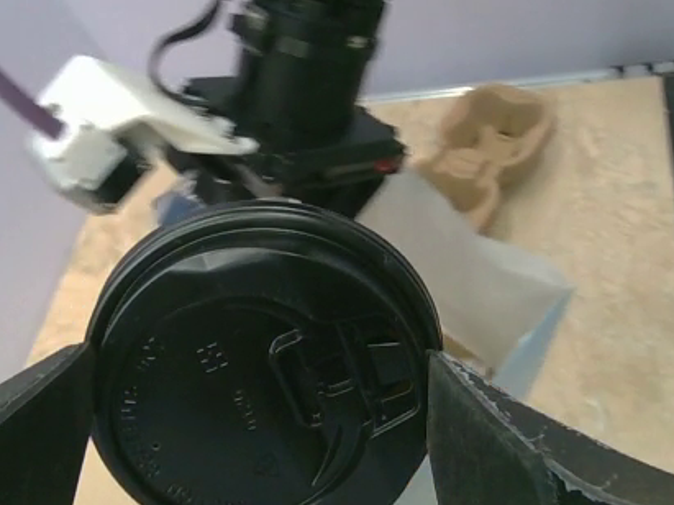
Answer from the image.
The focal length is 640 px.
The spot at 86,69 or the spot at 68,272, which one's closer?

spot at 86,69

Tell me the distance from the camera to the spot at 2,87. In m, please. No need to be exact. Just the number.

0.19

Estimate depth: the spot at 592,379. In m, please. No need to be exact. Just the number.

0.56

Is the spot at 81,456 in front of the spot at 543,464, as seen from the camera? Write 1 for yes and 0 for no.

0

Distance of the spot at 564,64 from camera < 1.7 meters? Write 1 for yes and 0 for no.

1

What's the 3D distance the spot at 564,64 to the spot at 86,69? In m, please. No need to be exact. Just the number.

0.69

